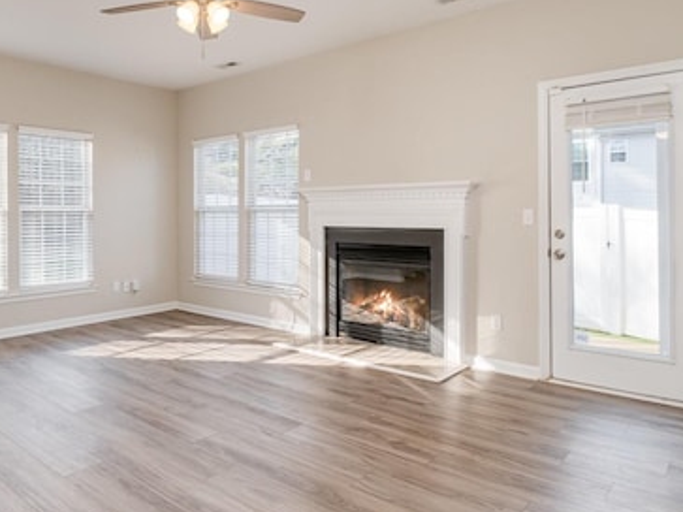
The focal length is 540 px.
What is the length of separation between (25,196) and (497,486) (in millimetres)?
5220

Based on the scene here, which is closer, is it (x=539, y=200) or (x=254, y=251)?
(x=539, y=200)

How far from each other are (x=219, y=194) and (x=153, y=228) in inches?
39.9

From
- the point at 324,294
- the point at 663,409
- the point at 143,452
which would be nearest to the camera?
the point at 143,452

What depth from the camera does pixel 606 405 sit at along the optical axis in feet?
12.6

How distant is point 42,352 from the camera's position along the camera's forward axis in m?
4.76

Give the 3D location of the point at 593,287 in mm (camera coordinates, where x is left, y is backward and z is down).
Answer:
(-1767, -4103, 204)

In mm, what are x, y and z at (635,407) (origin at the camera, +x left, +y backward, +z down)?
(-1872, -3821, 963)

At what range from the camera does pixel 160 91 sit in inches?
264

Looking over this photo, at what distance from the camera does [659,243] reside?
385 centimetres

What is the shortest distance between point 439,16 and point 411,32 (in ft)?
1.20

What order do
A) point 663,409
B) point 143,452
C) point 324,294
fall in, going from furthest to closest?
point 324,294 > point 663,409 > point 143,452

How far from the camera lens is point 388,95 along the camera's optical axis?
5.02 metres

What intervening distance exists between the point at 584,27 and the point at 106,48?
13.7 feet

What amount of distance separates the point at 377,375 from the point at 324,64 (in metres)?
3.11

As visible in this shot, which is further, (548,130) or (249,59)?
(249,59)

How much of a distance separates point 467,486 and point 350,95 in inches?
147

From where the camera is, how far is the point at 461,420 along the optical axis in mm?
3494

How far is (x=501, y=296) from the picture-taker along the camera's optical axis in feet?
14.7

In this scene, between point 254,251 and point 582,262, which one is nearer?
point 582,262

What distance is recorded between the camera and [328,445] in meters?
3.07

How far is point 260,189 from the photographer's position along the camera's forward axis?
20.4 ft

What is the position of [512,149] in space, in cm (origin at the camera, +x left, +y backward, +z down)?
(-132, -435, -85)
